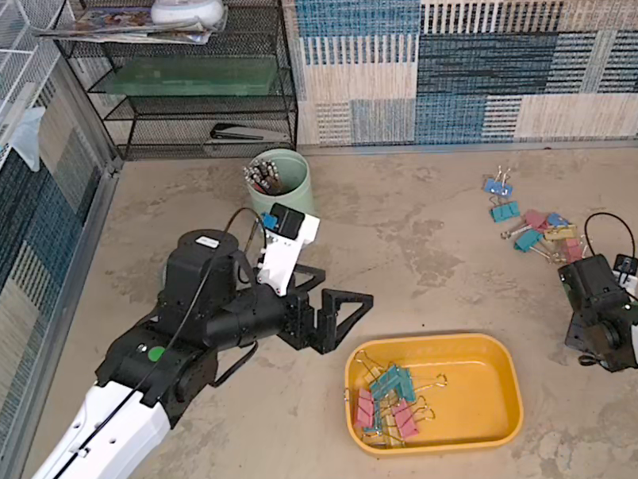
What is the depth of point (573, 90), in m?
1.178
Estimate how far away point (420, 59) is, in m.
1.113
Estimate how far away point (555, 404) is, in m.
0.899
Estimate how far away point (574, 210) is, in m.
1.137
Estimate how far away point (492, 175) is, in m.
1.182
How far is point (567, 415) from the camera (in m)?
0.891
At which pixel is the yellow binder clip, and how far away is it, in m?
(392, 436), 0.847 m
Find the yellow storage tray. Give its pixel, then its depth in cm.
(479, 406), 89.1 cm
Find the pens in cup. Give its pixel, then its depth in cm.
(263, 175), 95.4 cm
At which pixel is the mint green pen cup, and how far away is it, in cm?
(294, 192), 96.3 cm
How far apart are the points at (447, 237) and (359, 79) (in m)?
0.341
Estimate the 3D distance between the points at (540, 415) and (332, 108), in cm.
67.0
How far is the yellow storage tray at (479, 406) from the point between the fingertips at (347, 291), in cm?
31.6
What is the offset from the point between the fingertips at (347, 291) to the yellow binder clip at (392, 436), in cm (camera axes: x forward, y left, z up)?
12.3, -5.7, -22.1
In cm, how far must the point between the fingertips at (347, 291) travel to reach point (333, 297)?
10.1
